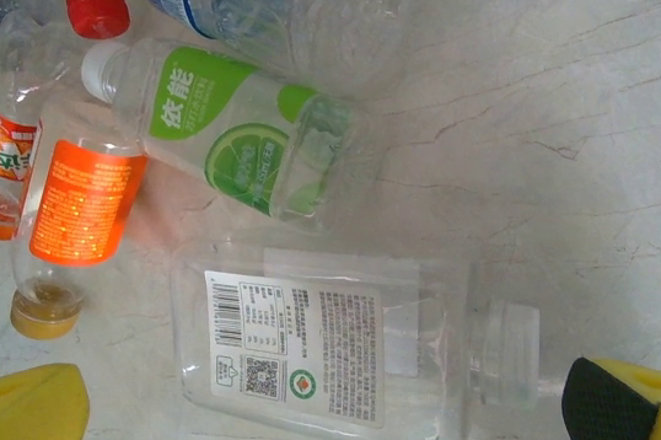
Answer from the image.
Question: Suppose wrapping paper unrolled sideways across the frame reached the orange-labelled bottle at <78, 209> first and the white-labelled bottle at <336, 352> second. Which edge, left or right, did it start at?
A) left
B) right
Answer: A

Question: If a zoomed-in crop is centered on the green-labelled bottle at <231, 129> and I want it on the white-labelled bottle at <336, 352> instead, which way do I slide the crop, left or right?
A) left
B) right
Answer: B

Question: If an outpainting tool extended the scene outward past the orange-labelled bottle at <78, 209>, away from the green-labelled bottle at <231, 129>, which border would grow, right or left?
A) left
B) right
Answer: A

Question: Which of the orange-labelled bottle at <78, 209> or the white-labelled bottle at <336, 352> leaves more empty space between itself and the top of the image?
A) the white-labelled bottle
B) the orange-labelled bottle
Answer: A

